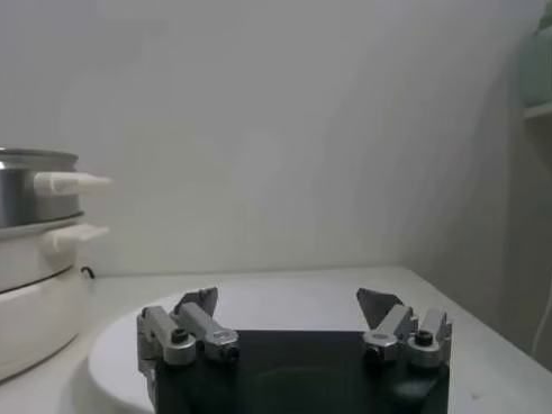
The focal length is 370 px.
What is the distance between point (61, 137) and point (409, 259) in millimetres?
691

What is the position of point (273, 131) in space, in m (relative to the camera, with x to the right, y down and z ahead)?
(-0.004, -0.138, 0.681)

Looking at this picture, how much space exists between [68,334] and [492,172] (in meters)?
0.749

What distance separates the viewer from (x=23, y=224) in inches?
13.44

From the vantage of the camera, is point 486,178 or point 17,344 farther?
point 486,178

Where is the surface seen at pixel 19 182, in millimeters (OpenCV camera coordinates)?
(-238, -22, 340)

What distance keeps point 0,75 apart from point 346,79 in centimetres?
63.1

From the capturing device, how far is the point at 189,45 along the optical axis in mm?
666

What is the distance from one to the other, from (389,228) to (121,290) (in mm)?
489

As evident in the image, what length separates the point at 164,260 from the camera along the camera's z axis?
67.9cm

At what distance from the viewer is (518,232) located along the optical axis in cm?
73.4

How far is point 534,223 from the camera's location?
2.414 feet

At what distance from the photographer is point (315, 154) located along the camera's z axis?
68.9 cm

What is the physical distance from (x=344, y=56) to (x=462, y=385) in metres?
0.560

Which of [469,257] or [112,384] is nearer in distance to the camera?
[112,384]

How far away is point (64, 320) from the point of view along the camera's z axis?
38.3cm

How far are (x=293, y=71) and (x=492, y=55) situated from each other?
380mm

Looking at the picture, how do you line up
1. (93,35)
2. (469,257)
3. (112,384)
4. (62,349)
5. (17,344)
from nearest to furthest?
(112,384) → (17,344) → (62,349) → (93,35) → (469,257)

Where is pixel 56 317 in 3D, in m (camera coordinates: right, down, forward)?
(-0.223, 0.112, 0.372)

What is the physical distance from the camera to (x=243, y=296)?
1.809 ft

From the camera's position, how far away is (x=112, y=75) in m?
0.669

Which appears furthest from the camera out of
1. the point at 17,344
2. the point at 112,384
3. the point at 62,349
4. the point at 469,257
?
the point at 469,257

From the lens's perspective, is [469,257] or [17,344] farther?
[469,257]
